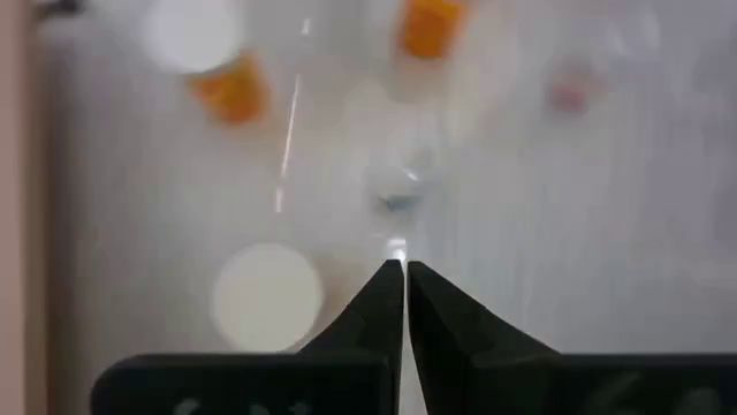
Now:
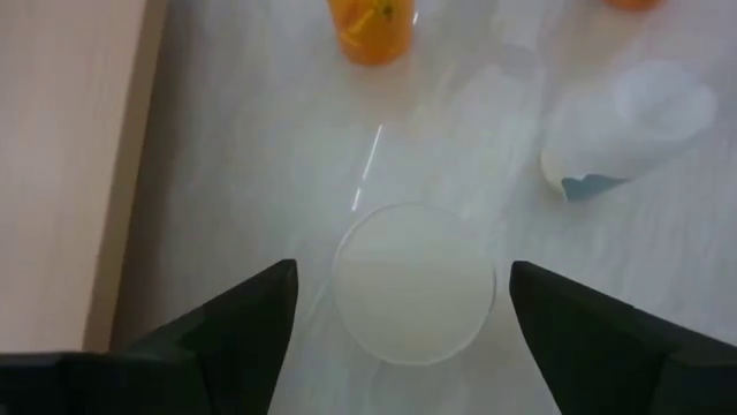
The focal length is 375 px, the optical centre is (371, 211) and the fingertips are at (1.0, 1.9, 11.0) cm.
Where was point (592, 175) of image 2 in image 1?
[391, 195]
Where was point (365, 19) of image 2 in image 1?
[224, 88]
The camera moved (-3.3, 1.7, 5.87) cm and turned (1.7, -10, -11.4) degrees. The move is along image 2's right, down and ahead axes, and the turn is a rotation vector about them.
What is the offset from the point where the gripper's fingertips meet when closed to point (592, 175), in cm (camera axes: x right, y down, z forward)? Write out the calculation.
Match in image 1: (391, 195)
Lens distortion: small
Without the rotation = (391, 195) rotated by (-1.7, 10, 11.4) degrees = (459, 217)
Parallax in x = 459 - 592 = -133 px
Pixels from centre = 459 - 371 = 88 px
Depth = (focal length * move right - pixels from centre * move ahead) / parallax = (375 * (-3.3) - 88 * 5.87) / (-133) = (-1237.5 - 516.56) / (-133) = -1754.06 / (-133) = 13.2 cm
Right of the camera = (x - centre x) * depth / focal length = (592 - 371) * 13.2 / 375 = 7.8 cm
Down from the camera = (y - centre y) * depth / focal length = (175 - 211) * 13.2 / 375 = -1.3 cm
From the fingertips = (right, down, depth) - fingertips = (7.8, -1.3, 13.2) - (1.0, 1.9, 11.0) = (6.8, -3.2, 2.2) cm
Between the fingers? no
